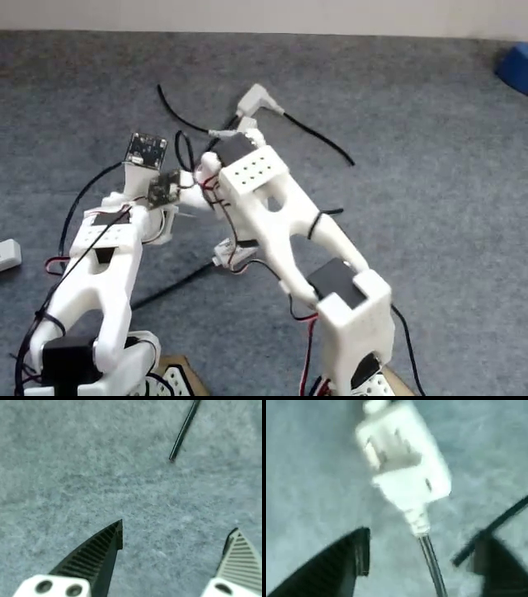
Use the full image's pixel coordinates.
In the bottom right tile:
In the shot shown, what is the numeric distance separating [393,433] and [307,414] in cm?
4.9

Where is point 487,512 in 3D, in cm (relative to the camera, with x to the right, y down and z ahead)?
(5.0, 0.7, 17.0)

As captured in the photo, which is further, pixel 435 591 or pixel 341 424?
pixel 435 591

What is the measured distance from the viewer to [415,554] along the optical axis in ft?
0.637

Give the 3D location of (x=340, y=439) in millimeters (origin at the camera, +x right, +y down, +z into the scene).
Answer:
(-30, -31, 158)

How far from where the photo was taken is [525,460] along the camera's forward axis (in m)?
0.150

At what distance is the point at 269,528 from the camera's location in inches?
7.89

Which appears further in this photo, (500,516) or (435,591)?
(435,591)

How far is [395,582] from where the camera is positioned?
8.29 inches

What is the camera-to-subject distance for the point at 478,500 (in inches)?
6.56

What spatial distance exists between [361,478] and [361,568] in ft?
0.210

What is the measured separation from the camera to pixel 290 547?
0.208 meters

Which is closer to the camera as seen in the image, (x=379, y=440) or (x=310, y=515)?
(x=379, y=440)

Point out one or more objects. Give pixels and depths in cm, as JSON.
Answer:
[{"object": "white blocky plug", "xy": [403, 458], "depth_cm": 14.1}]

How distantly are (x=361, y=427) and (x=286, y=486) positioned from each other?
6.9cm

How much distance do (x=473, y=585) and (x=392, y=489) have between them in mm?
97

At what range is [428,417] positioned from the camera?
0.145 metres

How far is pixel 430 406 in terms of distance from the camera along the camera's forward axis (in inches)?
5.58
